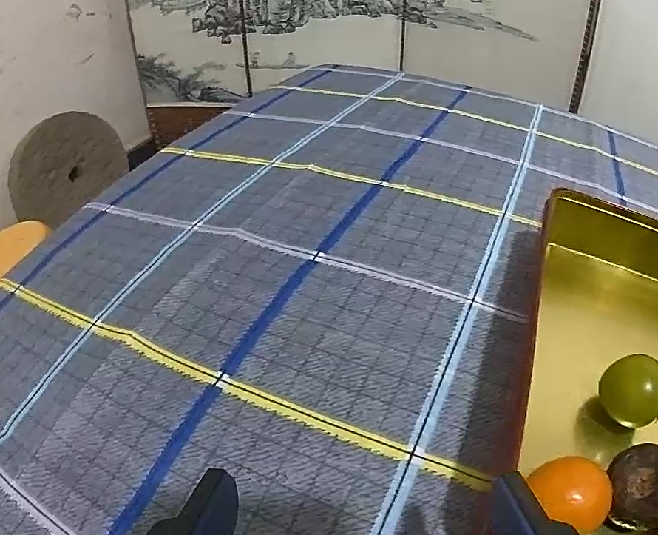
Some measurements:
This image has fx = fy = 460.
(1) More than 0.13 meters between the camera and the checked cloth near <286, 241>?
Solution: yes
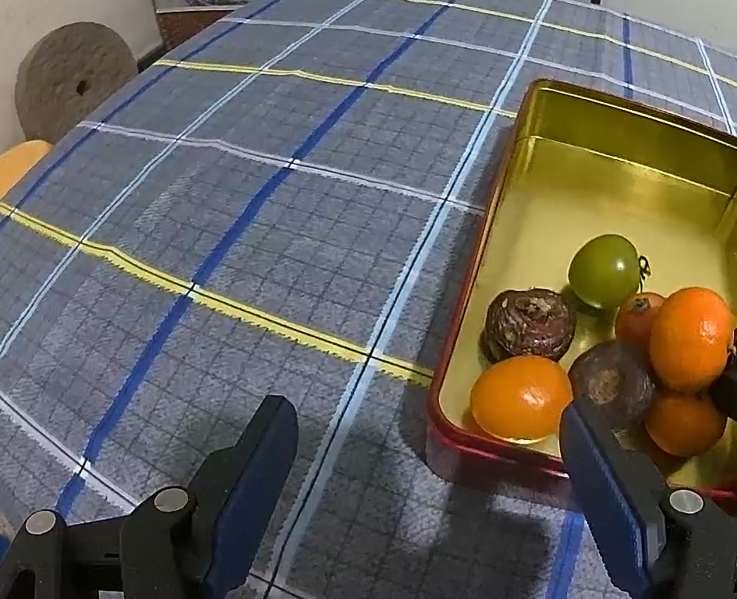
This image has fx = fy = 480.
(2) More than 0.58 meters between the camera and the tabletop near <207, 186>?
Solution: no
